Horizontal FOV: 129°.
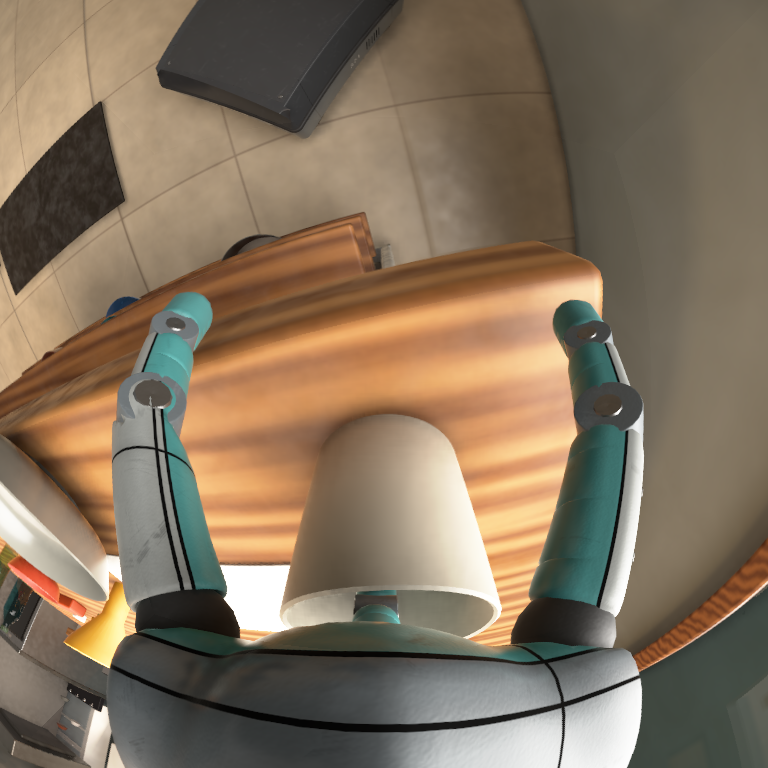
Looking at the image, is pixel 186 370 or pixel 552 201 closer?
pixel 186 370

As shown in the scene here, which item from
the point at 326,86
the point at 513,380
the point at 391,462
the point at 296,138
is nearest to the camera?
the point at 391,462

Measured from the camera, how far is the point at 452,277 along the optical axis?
0.146m

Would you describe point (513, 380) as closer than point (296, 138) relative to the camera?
Yes

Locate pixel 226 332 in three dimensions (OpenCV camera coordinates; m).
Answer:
(-0.084, -0.027, 0.166)

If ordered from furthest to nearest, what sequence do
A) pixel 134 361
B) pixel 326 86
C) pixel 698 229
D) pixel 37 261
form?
1. pixel 37 261
2. pixel 326 86
3. pixel 698 229
4. pixel 134 361

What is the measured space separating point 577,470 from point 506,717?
0.052m

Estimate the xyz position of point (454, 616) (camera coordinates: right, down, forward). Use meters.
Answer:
(0.032, 0.107, 0.129)

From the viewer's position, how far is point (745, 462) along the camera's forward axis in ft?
1.261

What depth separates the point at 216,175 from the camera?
831 mm

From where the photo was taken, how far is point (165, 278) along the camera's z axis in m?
0.994

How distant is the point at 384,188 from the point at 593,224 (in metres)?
0.637

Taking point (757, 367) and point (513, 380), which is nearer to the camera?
point (513, 380)

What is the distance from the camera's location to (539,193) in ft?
2.874

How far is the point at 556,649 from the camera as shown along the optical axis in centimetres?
3.3

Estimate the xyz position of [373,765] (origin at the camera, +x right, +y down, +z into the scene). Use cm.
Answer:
(-0.1, 2.7, 1.3)

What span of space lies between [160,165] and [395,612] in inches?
50.62

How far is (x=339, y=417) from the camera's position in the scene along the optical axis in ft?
0.541

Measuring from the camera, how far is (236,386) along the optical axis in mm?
155

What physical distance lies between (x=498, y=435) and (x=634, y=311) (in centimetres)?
86.4

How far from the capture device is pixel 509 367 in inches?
5.96

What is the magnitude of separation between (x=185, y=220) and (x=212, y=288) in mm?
727

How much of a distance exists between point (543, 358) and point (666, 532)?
3.265 feet
